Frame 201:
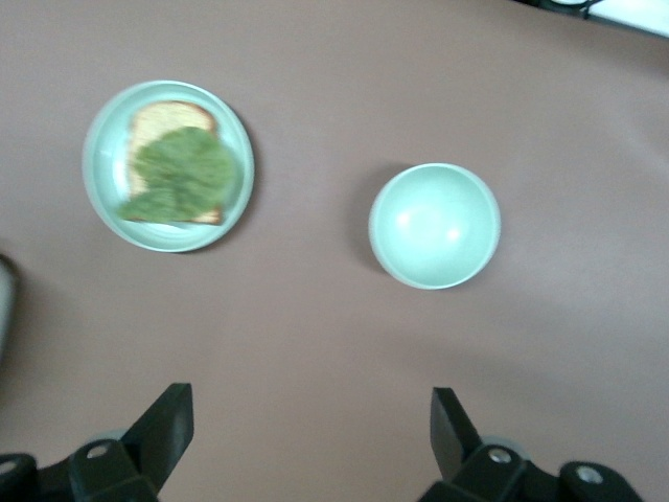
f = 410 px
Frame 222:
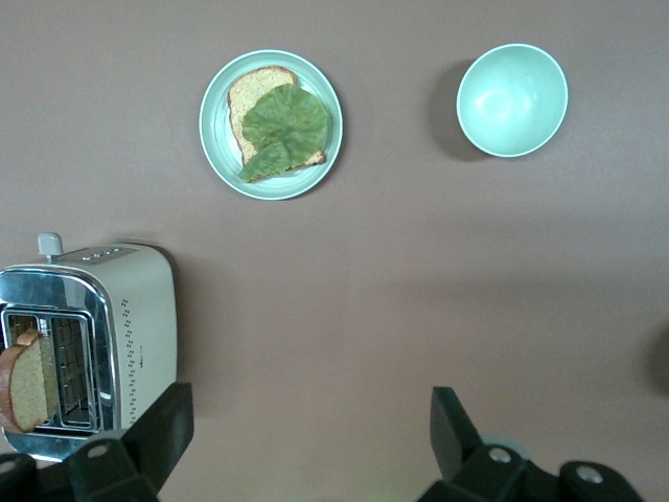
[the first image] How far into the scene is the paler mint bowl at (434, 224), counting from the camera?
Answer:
0.48 m
